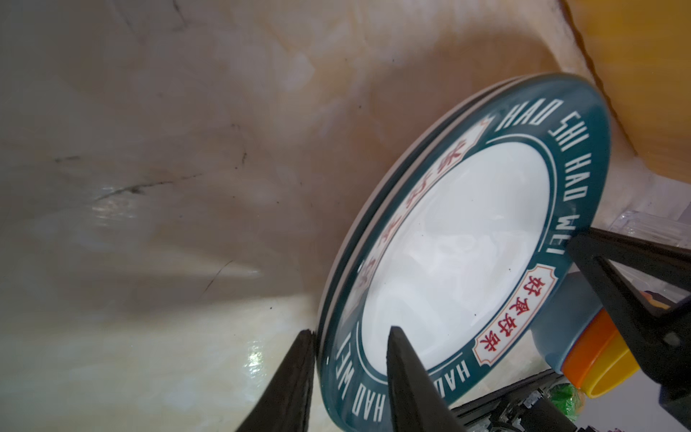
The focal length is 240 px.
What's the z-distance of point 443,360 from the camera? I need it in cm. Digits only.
17.5
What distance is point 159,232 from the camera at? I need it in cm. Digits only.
7.7
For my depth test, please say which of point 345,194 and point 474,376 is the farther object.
point 474,376
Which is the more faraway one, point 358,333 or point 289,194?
point 358,333
